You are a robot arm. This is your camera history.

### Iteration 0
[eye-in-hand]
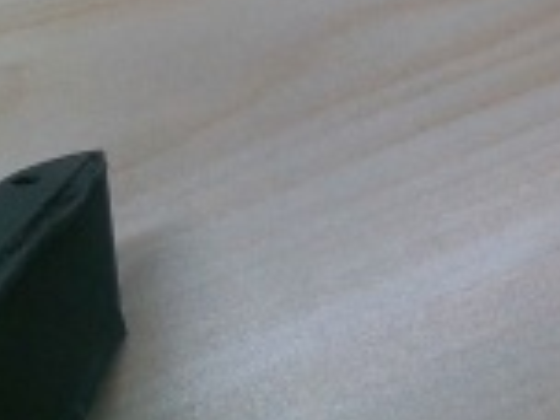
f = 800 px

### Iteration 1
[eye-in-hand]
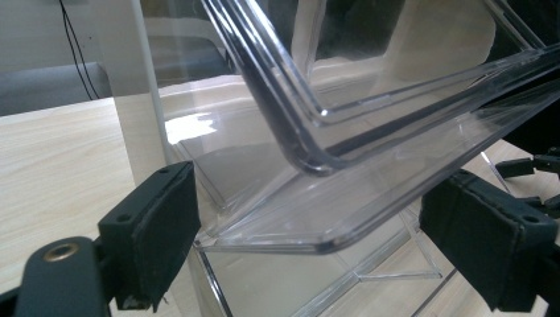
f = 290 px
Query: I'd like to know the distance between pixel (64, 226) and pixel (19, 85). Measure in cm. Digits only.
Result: 138.6
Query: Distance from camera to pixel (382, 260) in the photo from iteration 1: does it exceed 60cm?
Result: No.
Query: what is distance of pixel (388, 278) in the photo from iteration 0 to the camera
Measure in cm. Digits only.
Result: 10.4
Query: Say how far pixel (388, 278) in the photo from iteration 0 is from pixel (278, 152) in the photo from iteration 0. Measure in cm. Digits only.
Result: 2.4
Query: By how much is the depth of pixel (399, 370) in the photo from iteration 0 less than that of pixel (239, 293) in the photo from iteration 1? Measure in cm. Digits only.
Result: 12.7
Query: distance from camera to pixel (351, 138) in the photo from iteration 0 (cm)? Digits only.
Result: 11.3
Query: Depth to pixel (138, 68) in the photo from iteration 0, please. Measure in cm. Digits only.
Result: 12.0
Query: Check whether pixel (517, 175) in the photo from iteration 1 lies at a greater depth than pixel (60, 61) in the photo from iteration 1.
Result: No.
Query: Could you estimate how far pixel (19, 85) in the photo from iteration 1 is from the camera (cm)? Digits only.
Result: 121.2
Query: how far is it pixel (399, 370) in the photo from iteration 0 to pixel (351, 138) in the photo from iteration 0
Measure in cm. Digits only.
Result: 3.3
